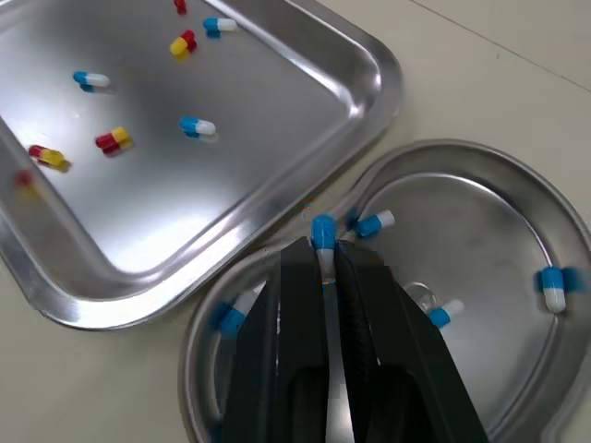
Prompt: I need to know: is the blue-white capsule located at (322,230) over 6.9 cm from the camera?
Options: No | Yes
Response: Yes

Prompt: How far off is the spot at (403,140) from whoever took this picture?
Options: 11 cm | 19 cm | 6 cm | 4 cm
Response: 19 cm

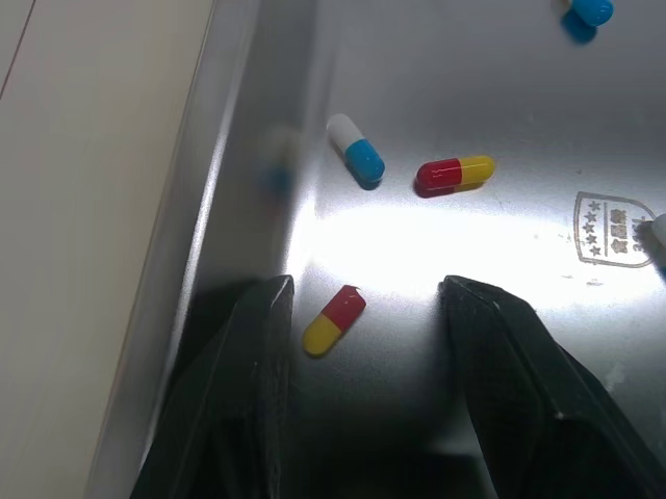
Prompt: I need to know: is the blue-white capsule located at (355,148) over 22 cm from the camera?
Options: No | Yes
Response: No

Prompt: How far off is the spot at (305,416) from whoever took this picture?
Options: 6 cm | 10 cm
Response: 10 cm

